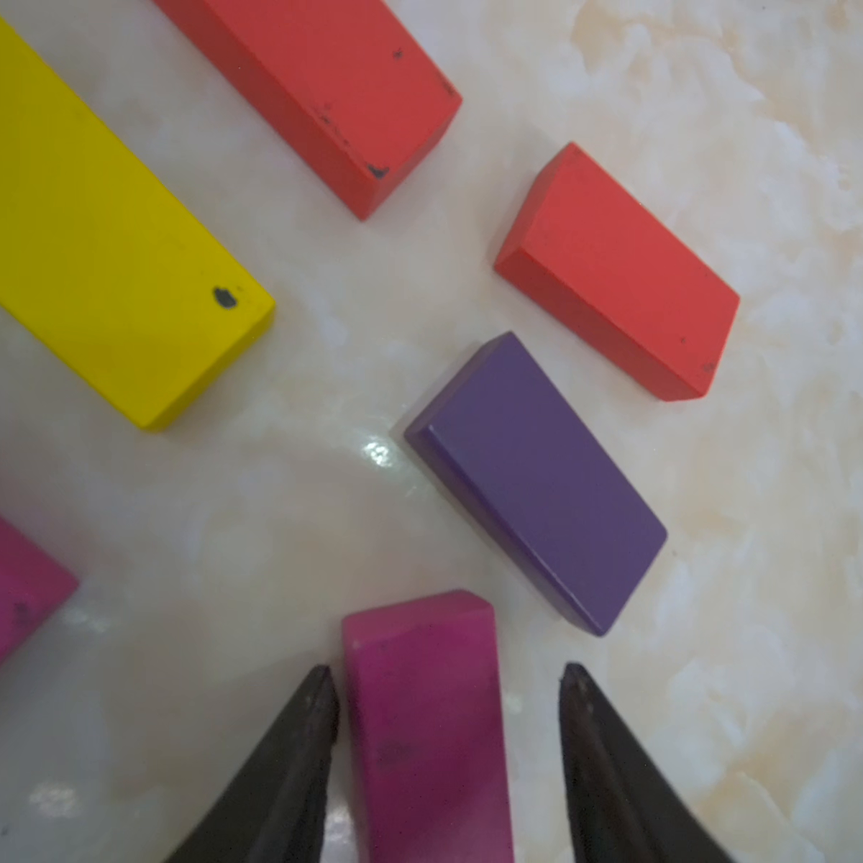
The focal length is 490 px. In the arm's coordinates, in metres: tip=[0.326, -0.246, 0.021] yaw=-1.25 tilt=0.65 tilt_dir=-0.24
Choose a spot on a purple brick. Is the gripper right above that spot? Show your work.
Purple brick: pixel (541, 487)
Going straight down, the gripper lands at: (450, 694)
Error right in the image ~ 0.019 m
Error up in the image ~ 0.038 m
Image right, in the arm's axes = (cos(yaw), sin(yaw)) = (cos(-1.25), sin(-1.25)) = (0.315, -0.949)
Image up, in the arm's axes = (-sin(yaw), cos(yaw)) = (0.949, 0.315)
Move = error right * image right + error up * image up = 0.019 * (0.315, -0.949) + 0.038 * (0.949, 0.315) = (0.042, -0.006) m
New position = tip + move = (0.326, -0.246) + (0.042, -0.006) = (0.368, -0.252) m
Distance to move = sqrt(0.042**2 + (-0.006)**2) = 0.042 m
Lined up (within 0.02 m)? 0.042 >= 0.02, so no
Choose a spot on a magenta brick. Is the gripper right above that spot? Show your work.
Magenta brick: pixel (429, 717)
Going straight down, the gripper lands at: (450, 694)
Error right in the image ~ -0.008 m
Error up in the image ~ 0.002 m
Image right, in the arm's axes = (cos(yaw), sin(yaw)) = (cos(-1.25), sin(-1.25)) = (0.315, -0.949)
Image up, in the arm's axes = (-sin(yaw), cos(yaw)) = (0.949, 0.315)
Move = error right * image right + error up * image up = -0.008 * (0.315, -0.949) + 0.002 * (0.949, 0.315) = (-0.001, 0.008) m
New position = tip + move = (0.326, -0.246) + (-0.001, 0.008) = (0.325, -0.238) m
Distance to move = sqrt((-0.001)**2 + 0.008**2) = 0.008 m
Lined up (within 0.02 m)? 0.008 < 0.02, so yes
